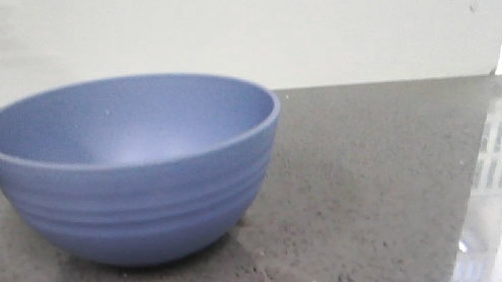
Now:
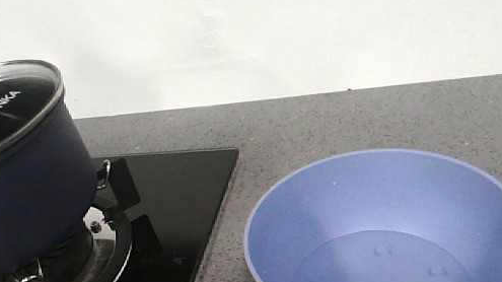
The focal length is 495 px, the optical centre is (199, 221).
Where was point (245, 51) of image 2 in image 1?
[44, 48]
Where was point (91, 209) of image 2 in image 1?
out of view
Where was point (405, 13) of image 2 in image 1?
[195, 25]
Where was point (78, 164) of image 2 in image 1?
out of view
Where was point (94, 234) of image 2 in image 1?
out of view
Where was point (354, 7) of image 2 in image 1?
[149, 14]
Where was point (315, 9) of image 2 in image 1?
[113, 11]
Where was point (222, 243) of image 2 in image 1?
out of view
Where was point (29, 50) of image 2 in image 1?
out of view
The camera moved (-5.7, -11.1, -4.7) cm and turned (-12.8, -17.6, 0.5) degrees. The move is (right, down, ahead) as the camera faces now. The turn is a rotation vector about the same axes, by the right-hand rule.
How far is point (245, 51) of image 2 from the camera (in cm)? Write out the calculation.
In image 1: (44, 48)
Lens distortion: small
Corrected for the turn = (44, 48) rotated by (12.8, 17.6, -0.5) degrees = (191, -76)
Disparity in y = -76 - 51 = -127 px
Pixels from centre = -76 - 221 = -297 px
Depth = (focal length * move down - pixels from centre * move ahead) / disparity = (495 * (-11.1) - (-297) * (-4.7)) / (-127) = (-5494.5 - 1395.9) / (-127) = -6890.4 / (-127) = 54.3 cm
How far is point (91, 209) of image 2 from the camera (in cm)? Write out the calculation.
In image 1: out of view, so can't triangulate
Depth by eye ~ 45.8 cm
